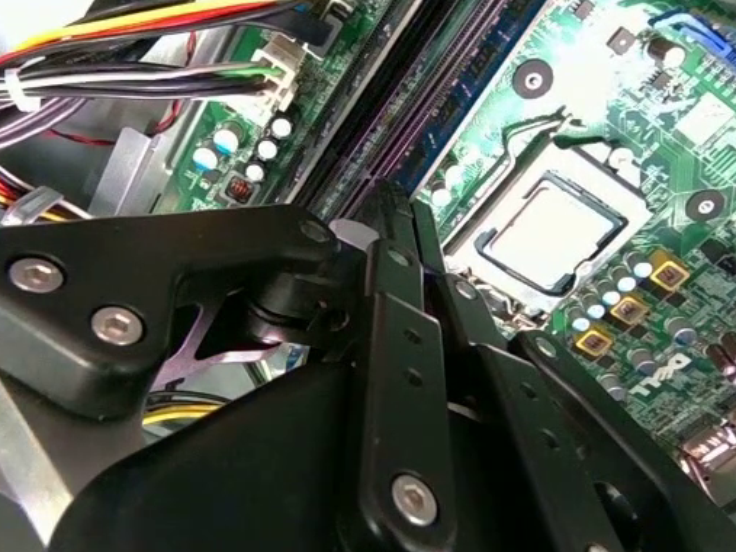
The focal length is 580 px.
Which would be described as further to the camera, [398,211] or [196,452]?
[398,211]

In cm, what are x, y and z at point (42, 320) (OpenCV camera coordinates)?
(-4.0, 0.5, 6.9)

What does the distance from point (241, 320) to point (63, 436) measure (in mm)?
49

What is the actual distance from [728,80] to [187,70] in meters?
0.15

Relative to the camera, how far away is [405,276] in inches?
4.69

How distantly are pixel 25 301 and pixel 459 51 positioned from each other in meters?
0.14

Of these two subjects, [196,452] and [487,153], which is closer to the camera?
[196,452]

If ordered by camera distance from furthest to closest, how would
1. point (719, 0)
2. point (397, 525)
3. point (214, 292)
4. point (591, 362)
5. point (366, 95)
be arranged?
point (591, 362)
point (366, 95)
point (719, 0)
point (214, 292)
point (397, 525)

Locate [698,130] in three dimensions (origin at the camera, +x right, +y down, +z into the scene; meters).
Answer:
(0.102, -0.045, 0.178)

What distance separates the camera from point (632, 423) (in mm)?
111

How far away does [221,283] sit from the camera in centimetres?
10.0

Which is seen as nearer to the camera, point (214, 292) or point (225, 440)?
point (225, 440)

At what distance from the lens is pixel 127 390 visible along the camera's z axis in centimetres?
7.1

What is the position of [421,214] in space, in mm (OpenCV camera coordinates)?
(15, -17, 161)

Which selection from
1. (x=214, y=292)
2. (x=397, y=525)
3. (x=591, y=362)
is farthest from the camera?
(x=591, y=362)

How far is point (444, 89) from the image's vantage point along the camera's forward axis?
0.17 metres

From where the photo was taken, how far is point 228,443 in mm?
70

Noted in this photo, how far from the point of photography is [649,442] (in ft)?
0.35

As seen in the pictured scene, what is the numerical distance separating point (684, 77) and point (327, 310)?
132 mm

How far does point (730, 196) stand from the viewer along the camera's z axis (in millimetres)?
191

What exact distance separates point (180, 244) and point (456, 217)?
0.12m

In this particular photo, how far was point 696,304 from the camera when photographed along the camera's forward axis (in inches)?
8.47

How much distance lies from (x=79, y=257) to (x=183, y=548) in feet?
0.14
